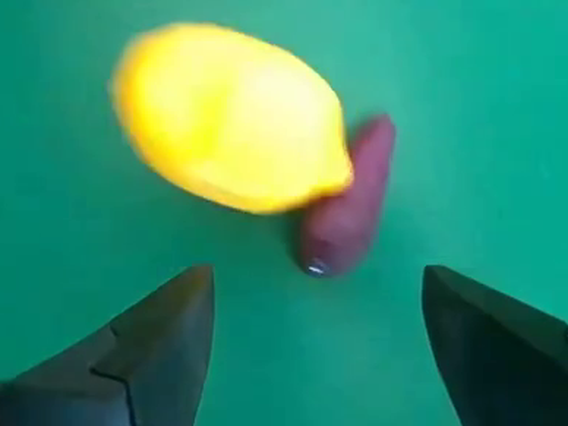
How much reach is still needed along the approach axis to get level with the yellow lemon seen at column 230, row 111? Approximately 3 cm
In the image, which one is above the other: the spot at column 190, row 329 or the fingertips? The fingertips
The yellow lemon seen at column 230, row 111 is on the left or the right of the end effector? Left
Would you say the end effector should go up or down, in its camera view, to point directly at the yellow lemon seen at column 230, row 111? Up
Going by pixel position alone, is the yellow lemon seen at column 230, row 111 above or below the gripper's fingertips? Above
